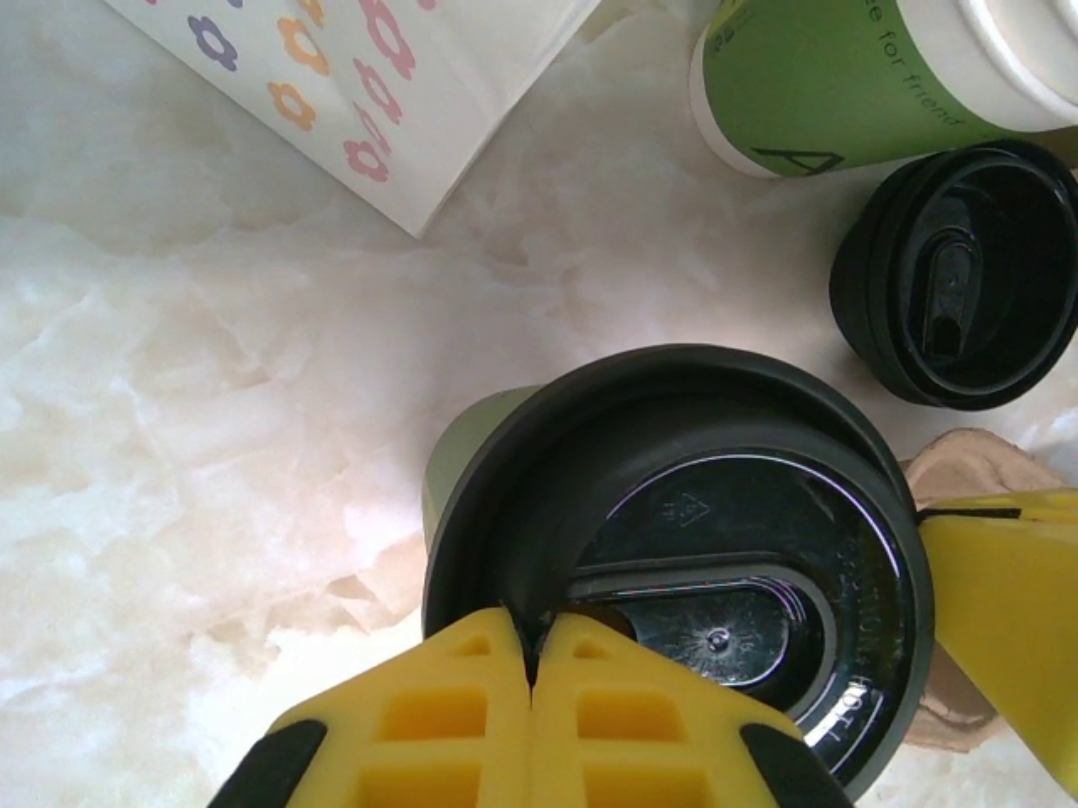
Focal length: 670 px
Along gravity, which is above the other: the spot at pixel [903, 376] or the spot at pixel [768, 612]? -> spot at pixel [768, 612]
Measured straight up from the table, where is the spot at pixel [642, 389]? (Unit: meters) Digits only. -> 0.11
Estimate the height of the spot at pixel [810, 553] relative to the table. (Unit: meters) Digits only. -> 0.12
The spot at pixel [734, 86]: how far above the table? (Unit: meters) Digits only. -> 0.03
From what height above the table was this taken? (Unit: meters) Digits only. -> 0.21
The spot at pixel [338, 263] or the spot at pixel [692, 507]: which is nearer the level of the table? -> spot at pixel [338, 263]
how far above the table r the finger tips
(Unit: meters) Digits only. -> 0.12
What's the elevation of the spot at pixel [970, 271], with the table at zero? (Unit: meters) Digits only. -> 0.02
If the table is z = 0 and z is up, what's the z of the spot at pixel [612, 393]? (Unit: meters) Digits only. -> 0.11
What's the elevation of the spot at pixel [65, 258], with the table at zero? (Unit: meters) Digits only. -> 0.00
